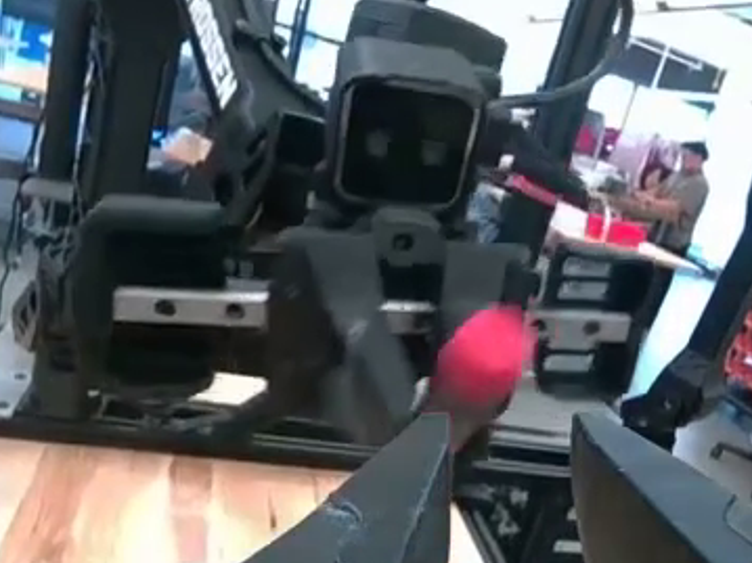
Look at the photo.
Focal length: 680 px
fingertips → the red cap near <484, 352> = 2 cm
